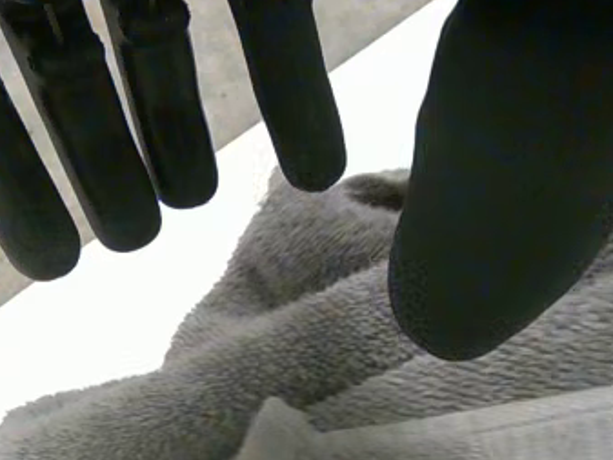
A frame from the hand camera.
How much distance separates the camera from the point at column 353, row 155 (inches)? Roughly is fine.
around 18 inches
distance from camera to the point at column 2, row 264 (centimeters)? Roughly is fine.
around 57 centimeters
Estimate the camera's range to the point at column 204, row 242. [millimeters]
around 470 millimeters
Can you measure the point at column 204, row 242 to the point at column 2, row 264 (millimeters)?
around 210 millimeters
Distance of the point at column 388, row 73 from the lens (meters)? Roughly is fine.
around 0.58 meters
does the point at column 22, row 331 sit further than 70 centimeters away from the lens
no
